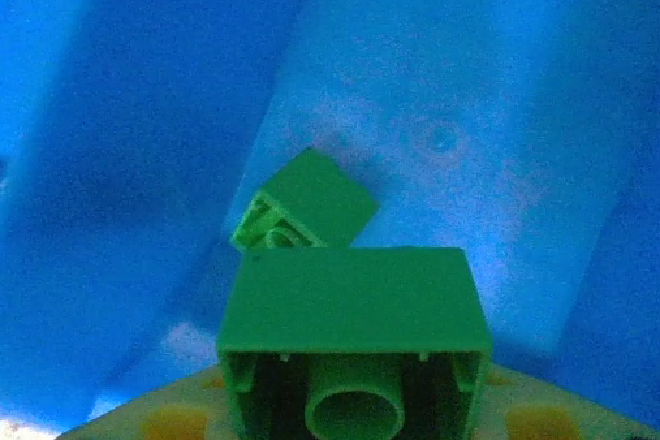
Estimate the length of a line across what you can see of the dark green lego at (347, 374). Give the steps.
Real size ~ 3.0 cm
Opposite edges: (224, 374), (484, 374)
Size in pixels = 484 - 224 = 260 px
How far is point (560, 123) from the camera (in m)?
0.18
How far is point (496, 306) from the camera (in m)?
0.18
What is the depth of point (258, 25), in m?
0.14
